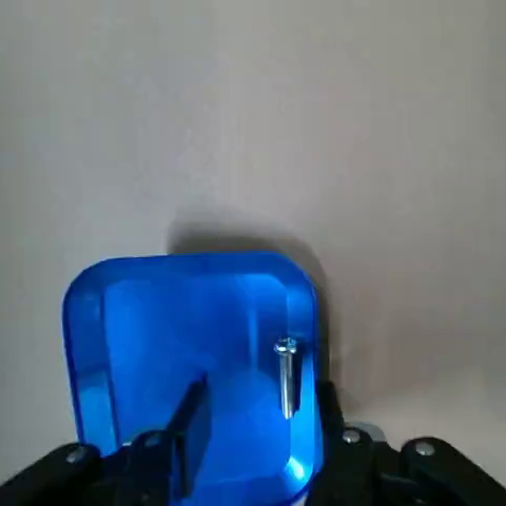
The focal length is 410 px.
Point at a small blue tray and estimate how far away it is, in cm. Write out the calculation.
Position in the image: (155, 324)
Opposite edges: (71, 385), (315, 376)
Size in the image = sqrt((315 - 71)^2 + (385 - 376)^2) = 244 px
True size ≈ 8.8 cm
Distance = focal length * true size / size in the image = 410 * 8.8 / 244 = 14.8 cm
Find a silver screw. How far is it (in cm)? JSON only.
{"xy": [287, 345], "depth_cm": 14.6}
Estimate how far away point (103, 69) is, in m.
0.158
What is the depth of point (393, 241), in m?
0.142
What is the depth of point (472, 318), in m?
0.140
